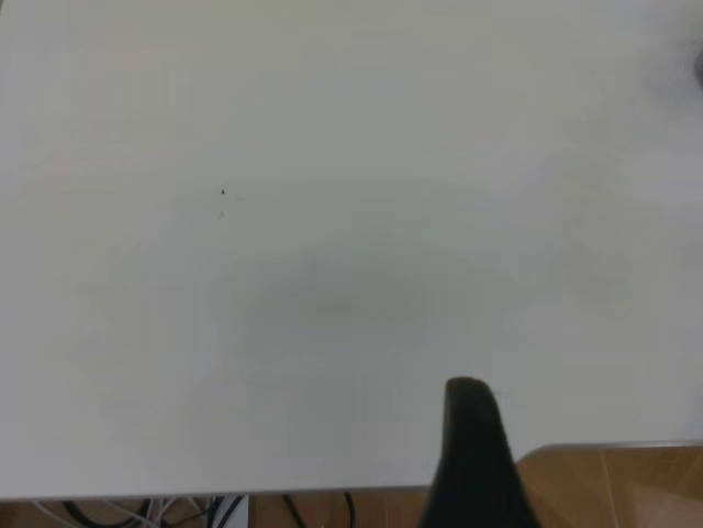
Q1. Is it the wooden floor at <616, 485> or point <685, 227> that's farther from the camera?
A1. wooden floor at <616, 485>

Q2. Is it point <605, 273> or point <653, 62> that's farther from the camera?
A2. point <653, 62>

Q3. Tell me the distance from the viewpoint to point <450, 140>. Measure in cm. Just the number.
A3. 57.1

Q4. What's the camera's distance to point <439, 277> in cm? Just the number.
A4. 51.6

